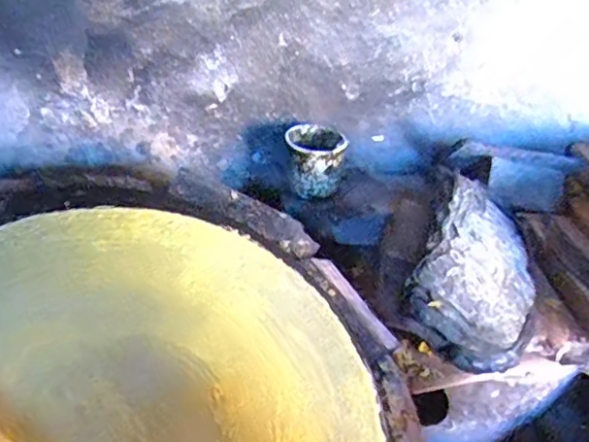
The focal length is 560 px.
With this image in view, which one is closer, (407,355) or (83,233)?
(83,233)

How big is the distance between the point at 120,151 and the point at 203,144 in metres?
0.139

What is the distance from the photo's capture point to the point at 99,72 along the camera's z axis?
2.761 ft

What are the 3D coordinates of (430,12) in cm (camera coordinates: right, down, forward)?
(19.4, -29.7, 79.5)

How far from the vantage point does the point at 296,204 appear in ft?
2.849

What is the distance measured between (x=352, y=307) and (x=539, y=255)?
0.942 ft

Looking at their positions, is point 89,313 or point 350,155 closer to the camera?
point 89,313

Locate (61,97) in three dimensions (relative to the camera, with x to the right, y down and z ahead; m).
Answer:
(-0.361, -0.191, 0.865)

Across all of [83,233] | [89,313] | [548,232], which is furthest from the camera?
[548,232]

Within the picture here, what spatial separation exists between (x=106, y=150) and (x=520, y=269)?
0.661 meters

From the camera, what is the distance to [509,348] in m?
0.629

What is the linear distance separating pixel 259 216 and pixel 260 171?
22.5 centimetres

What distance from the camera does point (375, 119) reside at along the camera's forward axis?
893 millimetres

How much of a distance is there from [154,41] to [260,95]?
0.571ft

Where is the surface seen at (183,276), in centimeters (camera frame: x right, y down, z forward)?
(-11.5, 5.8, 58.3)

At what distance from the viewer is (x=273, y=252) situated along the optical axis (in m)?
0.642

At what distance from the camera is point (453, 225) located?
0.651 meters

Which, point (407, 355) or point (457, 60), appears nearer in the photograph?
point (407, 355)

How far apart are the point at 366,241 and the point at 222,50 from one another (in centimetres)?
35.7

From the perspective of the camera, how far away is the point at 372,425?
0.517 meters

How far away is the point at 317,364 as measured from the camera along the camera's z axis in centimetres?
54.5

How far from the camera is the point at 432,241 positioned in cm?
63.4

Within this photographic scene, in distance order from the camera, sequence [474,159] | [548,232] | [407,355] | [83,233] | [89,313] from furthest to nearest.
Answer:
[474,159] > [548,232] > [407,355] > [83,233] > [89,313]
